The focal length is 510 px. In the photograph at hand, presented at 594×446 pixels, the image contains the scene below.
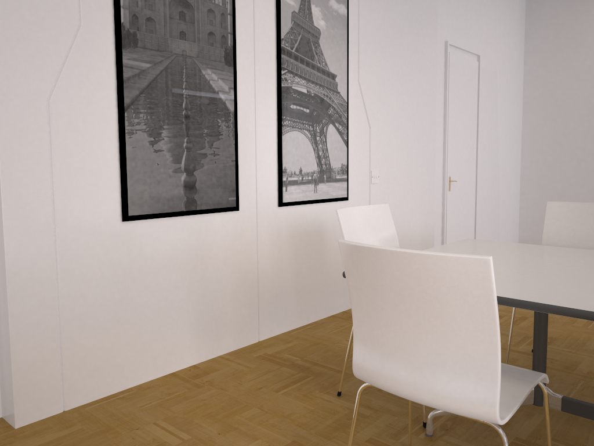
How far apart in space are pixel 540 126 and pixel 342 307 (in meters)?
4.76

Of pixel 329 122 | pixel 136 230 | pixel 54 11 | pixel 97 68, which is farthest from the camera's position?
pixel 329 122

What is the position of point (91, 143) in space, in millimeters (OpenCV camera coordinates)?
(-986, -332, 2474)

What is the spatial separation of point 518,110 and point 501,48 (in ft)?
3.31

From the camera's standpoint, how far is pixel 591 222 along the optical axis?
115 inches

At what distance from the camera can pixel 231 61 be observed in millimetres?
3070

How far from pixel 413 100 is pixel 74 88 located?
317cm

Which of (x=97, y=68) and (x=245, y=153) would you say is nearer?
(x=97, y=68)

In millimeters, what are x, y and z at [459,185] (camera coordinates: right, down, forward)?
(1846, -303, 5856)

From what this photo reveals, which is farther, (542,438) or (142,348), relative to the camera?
(142,348)

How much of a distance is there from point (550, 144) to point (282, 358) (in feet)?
18.7

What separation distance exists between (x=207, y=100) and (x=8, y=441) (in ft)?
6.30

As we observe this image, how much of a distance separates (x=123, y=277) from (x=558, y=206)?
2.50m

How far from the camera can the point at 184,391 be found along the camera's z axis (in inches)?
104

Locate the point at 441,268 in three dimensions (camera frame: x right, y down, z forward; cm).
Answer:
(38, 14, 134)

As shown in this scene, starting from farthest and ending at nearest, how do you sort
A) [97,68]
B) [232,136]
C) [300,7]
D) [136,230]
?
[300,7]
[232,136]
[136,230]
[97,68]

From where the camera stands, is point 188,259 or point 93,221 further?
point 188,259

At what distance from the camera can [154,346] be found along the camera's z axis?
280 centimetres

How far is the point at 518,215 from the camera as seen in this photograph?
743 cm

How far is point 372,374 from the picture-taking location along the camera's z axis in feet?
5.25

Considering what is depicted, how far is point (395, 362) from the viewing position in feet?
5.04

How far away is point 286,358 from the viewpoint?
309 cm

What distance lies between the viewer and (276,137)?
341 cm
